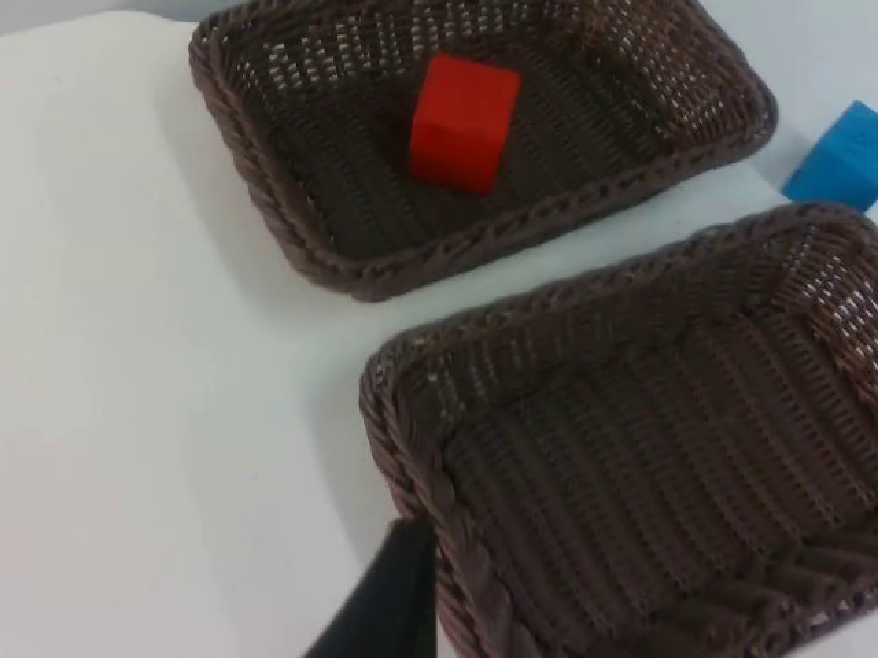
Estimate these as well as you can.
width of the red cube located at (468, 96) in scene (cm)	4.9
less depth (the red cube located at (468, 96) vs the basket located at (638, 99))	red cube
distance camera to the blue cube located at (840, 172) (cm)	49.5
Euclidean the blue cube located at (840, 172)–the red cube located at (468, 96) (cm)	22.4
